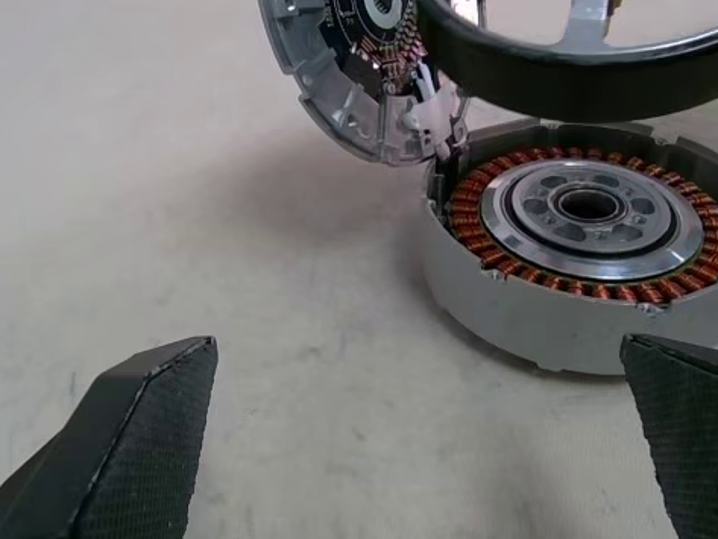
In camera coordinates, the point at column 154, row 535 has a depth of 0.071 meters.
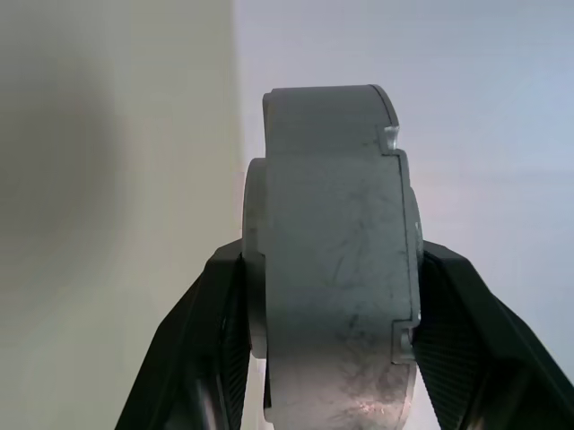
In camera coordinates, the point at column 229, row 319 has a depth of 0.067 meters.
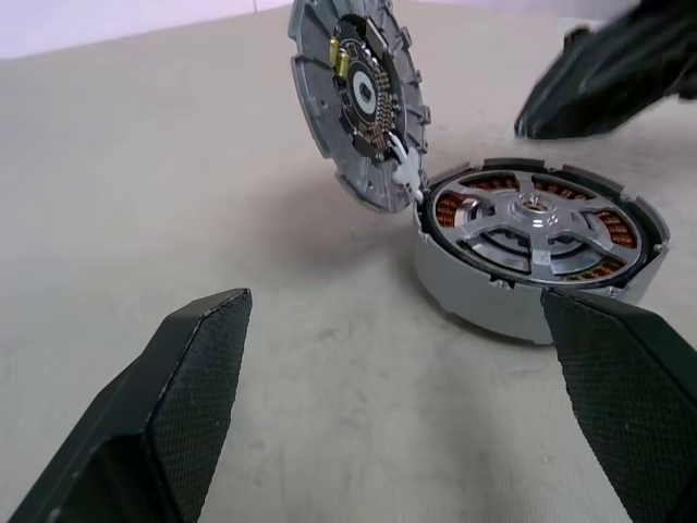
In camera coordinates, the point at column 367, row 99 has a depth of 0.163 meters.
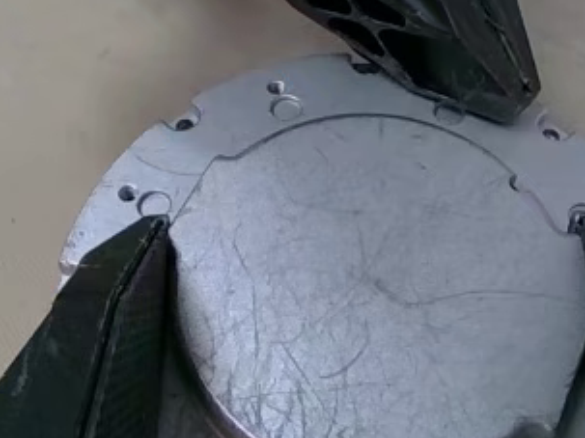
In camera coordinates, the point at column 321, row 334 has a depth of 0.095 meters.
